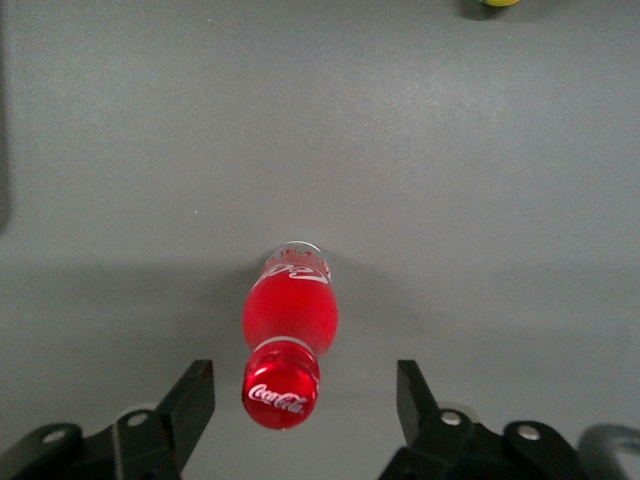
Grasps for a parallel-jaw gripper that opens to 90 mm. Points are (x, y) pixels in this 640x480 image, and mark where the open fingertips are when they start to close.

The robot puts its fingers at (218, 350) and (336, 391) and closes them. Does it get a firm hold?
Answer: Yes

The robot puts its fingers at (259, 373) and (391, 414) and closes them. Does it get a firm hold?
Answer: No

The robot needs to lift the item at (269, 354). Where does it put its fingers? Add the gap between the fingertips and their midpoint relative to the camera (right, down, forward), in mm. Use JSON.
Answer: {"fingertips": [[223, 353], [342, 362]], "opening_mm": 51, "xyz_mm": [-18, 51, 166]}

